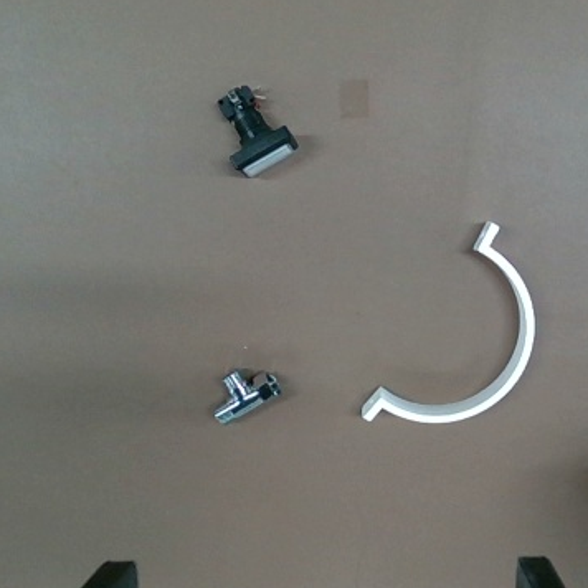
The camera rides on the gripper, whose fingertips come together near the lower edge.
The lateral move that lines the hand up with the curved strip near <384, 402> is 2.0 cm right.
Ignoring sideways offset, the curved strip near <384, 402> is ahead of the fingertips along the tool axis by 37.8 cm.
